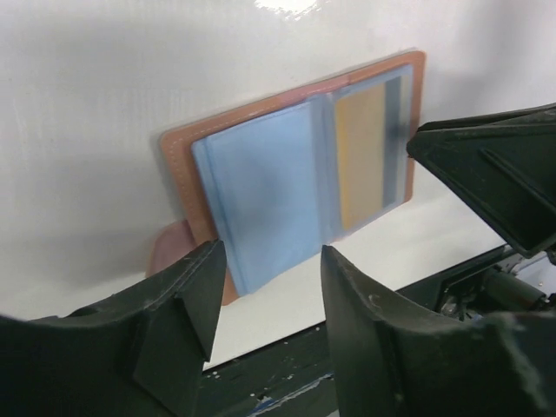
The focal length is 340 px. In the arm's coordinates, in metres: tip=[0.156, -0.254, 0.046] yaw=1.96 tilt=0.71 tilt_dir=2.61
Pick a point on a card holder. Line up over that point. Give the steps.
Card holder: pixel (301, 174)
Spot straight below the gripper: (237, 218)
Offset right in the picture ≈ 0.039 m
Offset up in the picture ≈ 0.015 m
Picture right, in the arm's axes = (cos(yaw), sin(yaw)) = (cos(1.96), sin(1.96)) = (-0.379, 0.925)
Picture up, in the arm's axes = (-sin(yaw), cos(yaw)) = (-0.925, -0.379)
Move = offset right × picture right + offset up × picture up = 0.039 × (-0.379, 0.925) + 0.015 × (-0.925, -0.379) = (-0.029, 0.030) m
New position = tip + move = (0.156, -0.254) + (-0.029, 0.030) = (0.127, -0.224) m
Distance to move = √((-0.029)² + 0.030²) = 0.042 m
Lined up before moving (within 0.02 m)? 0.042 ≥ 0.02, so no
